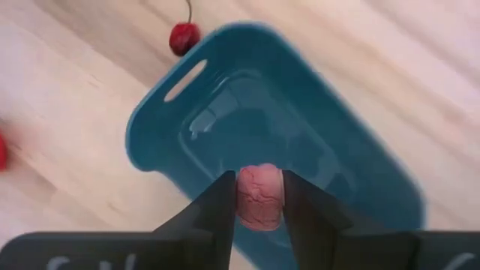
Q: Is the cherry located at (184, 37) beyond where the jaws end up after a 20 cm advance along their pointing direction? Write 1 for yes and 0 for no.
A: 0
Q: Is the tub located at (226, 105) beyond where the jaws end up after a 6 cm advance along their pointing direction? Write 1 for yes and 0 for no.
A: 1
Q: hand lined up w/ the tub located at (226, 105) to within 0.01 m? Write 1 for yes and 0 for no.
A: 0
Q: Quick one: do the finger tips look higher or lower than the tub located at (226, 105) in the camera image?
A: lower
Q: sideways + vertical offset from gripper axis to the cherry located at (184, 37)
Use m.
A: left by 0.048, up by 0.061
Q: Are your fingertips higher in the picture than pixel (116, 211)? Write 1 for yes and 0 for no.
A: 1
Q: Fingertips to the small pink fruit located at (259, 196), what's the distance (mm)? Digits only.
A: 16
